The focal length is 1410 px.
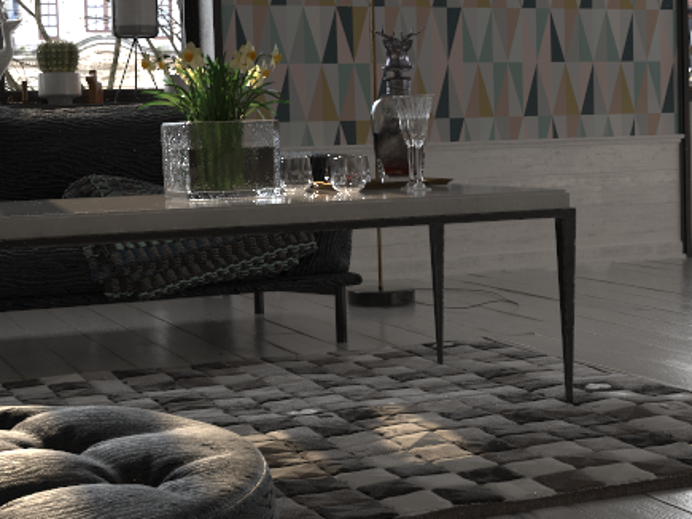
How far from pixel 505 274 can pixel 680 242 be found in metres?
1.06

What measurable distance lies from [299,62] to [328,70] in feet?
0.44

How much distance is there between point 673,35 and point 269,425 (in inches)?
167

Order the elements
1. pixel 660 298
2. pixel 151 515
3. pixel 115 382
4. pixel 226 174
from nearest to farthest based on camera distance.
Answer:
pixel 151 515
pixel 226 174
pixel 115 382
pixel 660 298

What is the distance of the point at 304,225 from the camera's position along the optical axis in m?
2.91

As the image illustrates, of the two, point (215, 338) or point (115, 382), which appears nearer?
point (115, 382)

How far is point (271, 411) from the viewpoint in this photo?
328 cm

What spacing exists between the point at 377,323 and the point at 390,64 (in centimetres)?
140

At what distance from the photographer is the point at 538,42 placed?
252 inches

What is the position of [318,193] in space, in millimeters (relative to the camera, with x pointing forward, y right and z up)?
(3330, -63, 156)

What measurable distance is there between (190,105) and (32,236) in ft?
1.99

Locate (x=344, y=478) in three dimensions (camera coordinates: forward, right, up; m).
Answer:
(2.58, 0.00, -0.40)

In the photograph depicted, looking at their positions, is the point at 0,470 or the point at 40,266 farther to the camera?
the point at 40,266

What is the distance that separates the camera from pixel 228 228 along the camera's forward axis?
285 cm

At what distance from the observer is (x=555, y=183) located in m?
6.48

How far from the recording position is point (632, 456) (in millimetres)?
2649

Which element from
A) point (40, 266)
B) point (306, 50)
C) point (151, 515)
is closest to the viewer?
point (151, 515)

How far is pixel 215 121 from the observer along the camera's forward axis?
312 centimetres

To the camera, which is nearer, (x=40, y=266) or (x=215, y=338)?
(x=40, y=266)

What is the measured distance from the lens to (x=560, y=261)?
3.16m

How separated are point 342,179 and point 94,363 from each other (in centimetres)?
119

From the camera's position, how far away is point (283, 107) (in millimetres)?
5986

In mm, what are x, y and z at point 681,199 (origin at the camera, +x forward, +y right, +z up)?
(6731, 1623, 288)
